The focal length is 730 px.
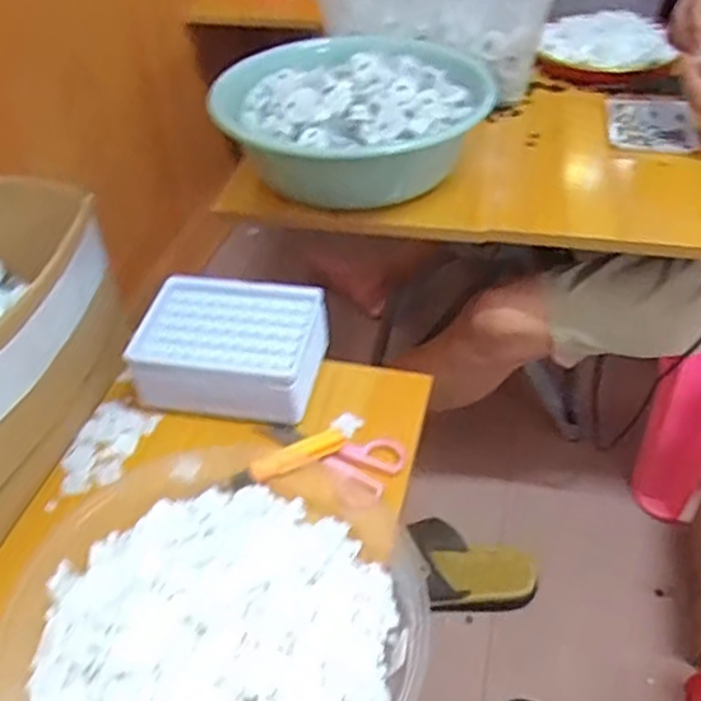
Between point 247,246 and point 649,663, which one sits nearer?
point 649,663

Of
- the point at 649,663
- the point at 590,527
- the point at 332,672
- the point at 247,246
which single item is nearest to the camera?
the point at 332,672

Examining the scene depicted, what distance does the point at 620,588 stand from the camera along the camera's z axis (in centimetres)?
97.6

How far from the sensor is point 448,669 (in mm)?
897

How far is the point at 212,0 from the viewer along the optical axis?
129.8 cm

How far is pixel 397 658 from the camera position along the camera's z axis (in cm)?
40.5

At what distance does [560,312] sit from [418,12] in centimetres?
40.0

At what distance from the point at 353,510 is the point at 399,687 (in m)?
0.124

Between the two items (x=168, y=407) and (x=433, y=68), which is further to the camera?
(x=433, y=68)

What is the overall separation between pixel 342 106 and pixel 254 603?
0.507m

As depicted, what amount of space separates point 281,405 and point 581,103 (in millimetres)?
637

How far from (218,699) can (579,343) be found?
1.982 feet

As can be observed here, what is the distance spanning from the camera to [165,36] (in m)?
1.160

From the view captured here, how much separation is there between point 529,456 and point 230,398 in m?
0.751

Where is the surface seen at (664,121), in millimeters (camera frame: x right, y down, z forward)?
(383, -279, 884)

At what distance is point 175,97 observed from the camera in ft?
3.950

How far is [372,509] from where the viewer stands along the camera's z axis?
487 millimetres

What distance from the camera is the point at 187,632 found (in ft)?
1.351

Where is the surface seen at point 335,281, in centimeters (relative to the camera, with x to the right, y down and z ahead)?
(-2.7, -13.0, 136.0)

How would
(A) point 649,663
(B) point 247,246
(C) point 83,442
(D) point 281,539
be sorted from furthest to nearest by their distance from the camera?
(B) point 247,246, (A) point 649,663, (C) point 83,442, (D) point 281,539

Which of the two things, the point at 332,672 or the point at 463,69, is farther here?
the point at 463,69

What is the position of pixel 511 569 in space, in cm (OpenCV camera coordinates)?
(21.7, 29.4, 97.5)

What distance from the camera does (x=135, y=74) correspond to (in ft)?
3.723
